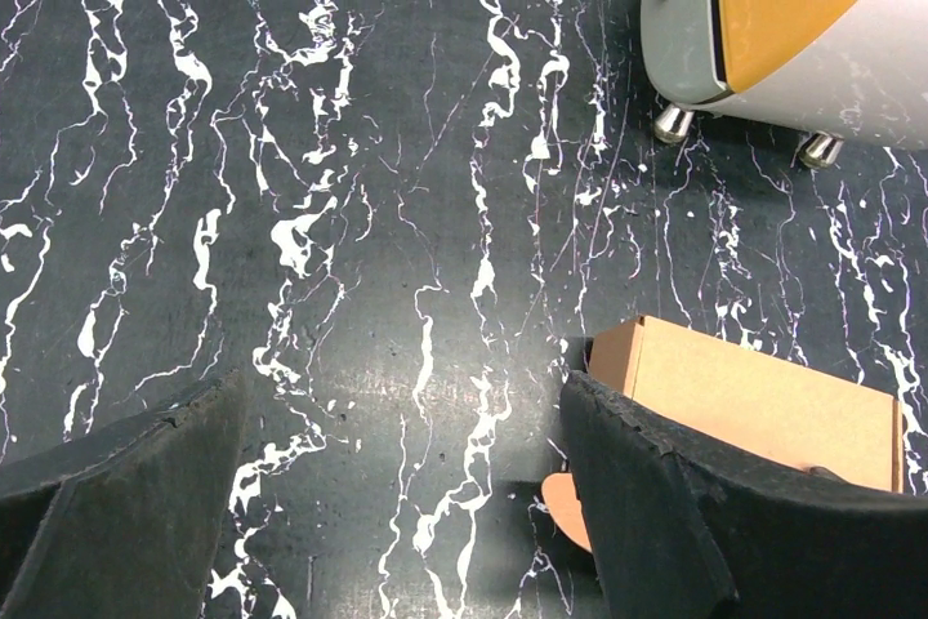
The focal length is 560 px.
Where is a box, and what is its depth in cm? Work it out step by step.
Position in the image: (810, 419)
Opposite edges: (593, 348), (902, 451)
Size in the image = √((902 − 593)² + (451 − 348)²) = 326 px
Physical size ≈ 19.2 cm
Depth = focal length × physical size ÷ size in the image = 560 × 19.2 ÷ 326 = 33.0 cm
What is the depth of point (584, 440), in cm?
12.9
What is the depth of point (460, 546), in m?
0.33
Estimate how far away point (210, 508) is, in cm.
12.2
